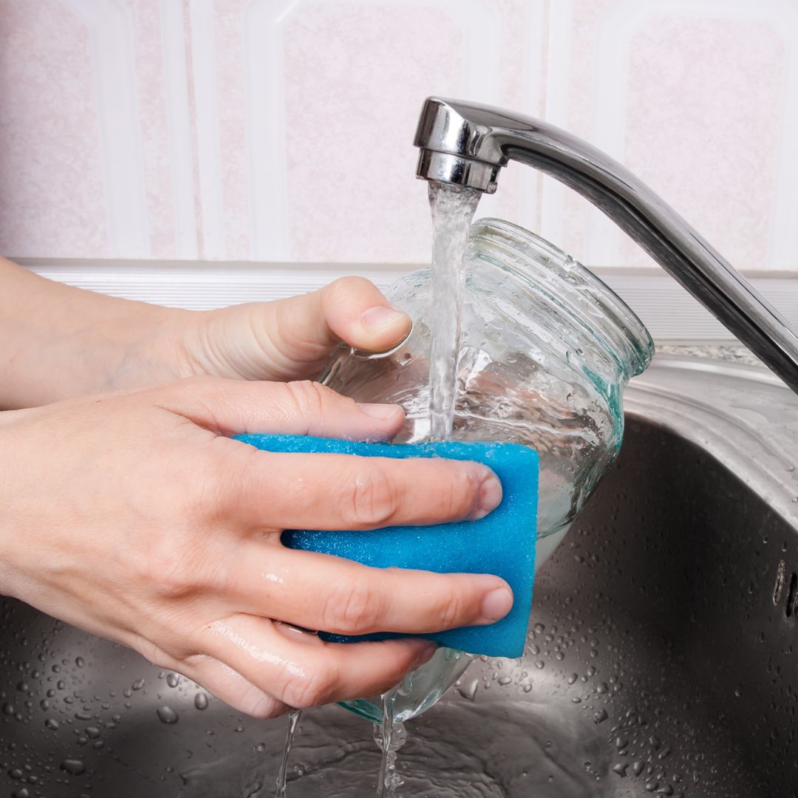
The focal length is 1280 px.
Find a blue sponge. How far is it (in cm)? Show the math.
Location: (442, 540)
Endpoints: (239, 435), (533, 578)
Apparent span = sqrt((533 - 239)**2 + (578 - 435)**2) = 327 px
True span ~ 9.6 cm
Depth = focal length * true span / apparent span = 1280 * 9.6 / 327 = 37.6 cm
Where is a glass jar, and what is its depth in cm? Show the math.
Location: (514, 386)
Endpoints: (422, 709), (546, 242)
Apparent span = sqrt((546 - 422)**2 + (709 - 242)**2) = 483 px
True span ~ 16.2 cm
Depth = focal length * true span / apparent span = 1280 * 16.2 / 483 = 42.9 cm
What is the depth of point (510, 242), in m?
0.439
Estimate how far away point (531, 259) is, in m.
0.435
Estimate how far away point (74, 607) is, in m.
0.396
